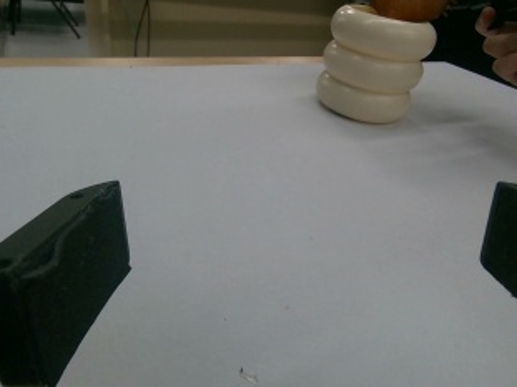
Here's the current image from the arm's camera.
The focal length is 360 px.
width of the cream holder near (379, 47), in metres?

0.098 metres.

